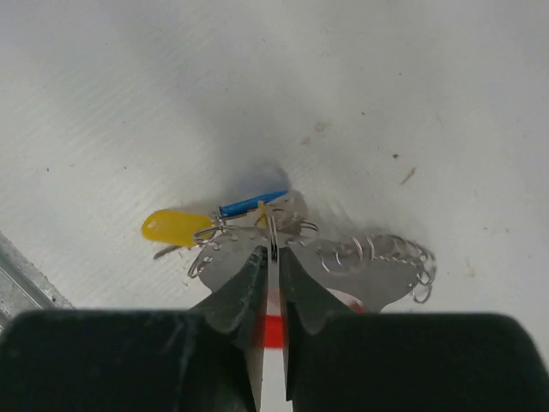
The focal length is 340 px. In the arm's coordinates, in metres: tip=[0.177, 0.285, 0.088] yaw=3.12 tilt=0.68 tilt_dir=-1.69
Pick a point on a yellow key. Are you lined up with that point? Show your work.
Yellow key: at (166, 227)
Spot straight below the gripper: (267, 222)
Gap right in the picture ~ -0.062 m
Gap up in the picture ~ -0.006 m
Picture right, in the arm's axes = (cos(yaw), sin(yaw)) = (cos(3.12), sin(3.12)) = (-1.000, 0.022)
Picture up, in the arm's axes = (-sin(yaw), cos(yaw)) = (-0.022, -1.000)
Move = gap right * picture right + gap up * picture up = -0.062 * (-1.000, 0.022) + (-0.006) * (-0.022, -1.000) = (0.062, 0.005) m
Target = tip + move = (0.177, 0.285) + (0.062, 0.005) = (0.239, 0.290) m
Distance to move = sqrt(0.062**2 + 0.005**2) = 0.062 m
Lined up (within 0.02 m)? 0.062 >= 0.02, so no
